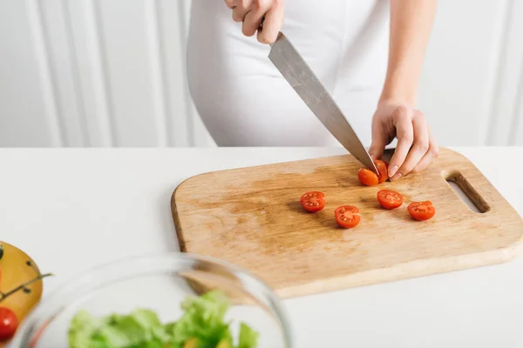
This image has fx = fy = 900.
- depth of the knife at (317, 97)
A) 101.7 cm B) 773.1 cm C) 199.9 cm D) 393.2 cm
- A
